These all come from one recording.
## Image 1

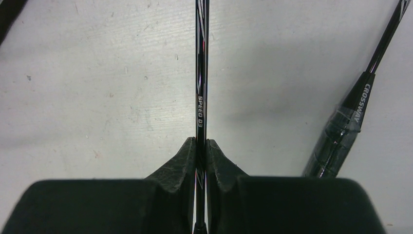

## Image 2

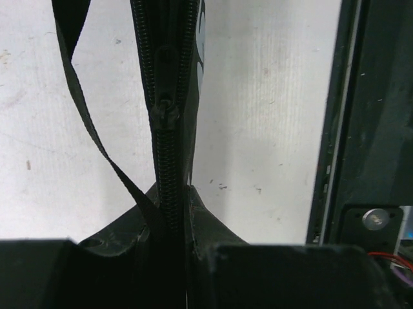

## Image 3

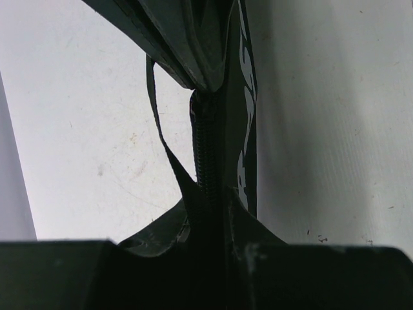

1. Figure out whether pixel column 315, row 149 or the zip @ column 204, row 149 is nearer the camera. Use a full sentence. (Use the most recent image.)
Of the zip @ column 204, row 149 and pixel column 315, row 149, the one in front from the camera's view is the zip @ column 204, row 149.
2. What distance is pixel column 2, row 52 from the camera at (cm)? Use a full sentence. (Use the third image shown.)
In camera coordinates, pixel column 2, row 52 has a depth of 59.2 centimetres.
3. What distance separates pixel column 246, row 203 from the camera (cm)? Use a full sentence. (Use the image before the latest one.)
Pixel column 246, row 203 appears at a camera distance of 34.7 centimetres.
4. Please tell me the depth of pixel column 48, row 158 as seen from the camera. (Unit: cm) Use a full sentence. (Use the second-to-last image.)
Pixel column 48, row 158 lies at roughly 32.0 centimetres from the camera.
